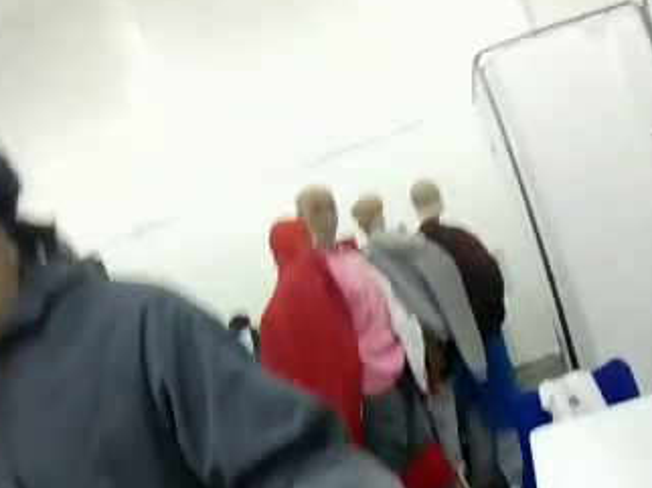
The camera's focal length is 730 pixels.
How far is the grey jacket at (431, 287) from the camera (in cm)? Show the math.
Physical size: about 73.9 cm
Endpoints: (391, 233), (485, 360)
Apparent size = sqrt((485 - 391)^2 + (360 - 233)^2) = 158 px
Distance from the camera = focal length * physical size / apparent size = 730 * 73.9 / 158 = 341.4 cm
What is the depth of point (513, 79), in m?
3.23
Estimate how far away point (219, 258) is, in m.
6.72
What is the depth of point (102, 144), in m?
6.65
